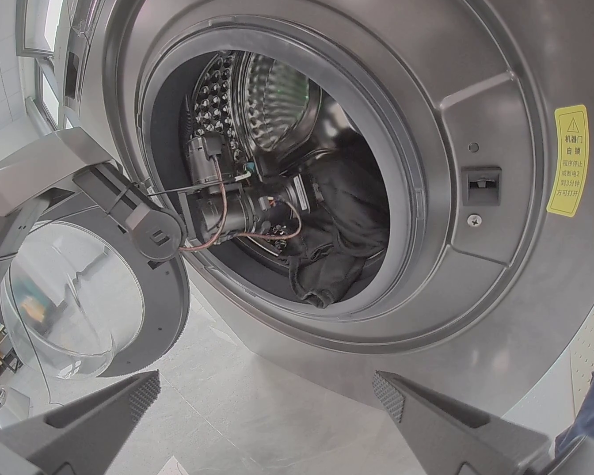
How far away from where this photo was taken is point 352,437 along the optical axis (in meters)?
0.354

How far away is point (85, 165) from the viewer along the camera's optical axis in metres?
0.161

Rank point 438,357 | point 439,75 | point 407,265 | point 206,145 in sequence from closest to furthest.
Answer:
point 439,75 → point 407,265 → point 438,357 → point 206,145

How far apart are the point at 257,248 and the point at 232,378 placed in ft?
1.425

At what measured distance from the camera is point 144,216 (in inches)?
7.69

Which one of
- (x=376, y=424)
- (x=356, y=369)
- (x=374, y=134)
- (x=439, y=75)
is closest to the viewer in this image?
(x=439, y=75)

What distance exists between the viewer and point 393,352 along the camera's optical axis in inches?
9.18

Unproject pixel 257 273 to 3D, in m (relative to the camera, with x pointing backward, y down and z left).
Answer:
(-0.348, 0.055, 0.060)

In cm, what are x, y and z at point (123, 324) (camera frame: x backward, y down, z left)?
(-30.8, 14.9, 29.7)

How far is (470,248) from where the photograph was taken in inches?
5.11

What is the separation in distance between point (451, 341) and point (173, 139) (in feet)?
1.231

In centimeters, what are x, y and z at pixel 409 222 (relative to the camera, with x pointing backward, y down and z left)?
(-14.2, -1.0, -7.2)

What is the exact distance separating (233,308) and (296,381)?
0.260 m

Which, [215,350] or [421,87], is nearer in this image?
[421,87]

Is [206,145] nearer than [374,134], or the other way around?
[374,134]

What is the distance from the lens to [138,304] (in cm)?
33.0

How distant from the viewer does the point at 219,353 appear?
652 mm

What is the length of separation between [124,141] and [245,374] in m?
0.615

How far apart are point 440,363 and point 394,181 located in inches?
7.83

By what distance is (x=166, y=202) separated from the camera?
295 millimetres

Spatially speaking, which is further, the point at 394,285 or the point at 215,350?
the point at 215,350

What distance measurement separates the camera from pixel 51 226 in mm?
234

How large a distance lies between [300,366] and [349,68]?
0.491 metres
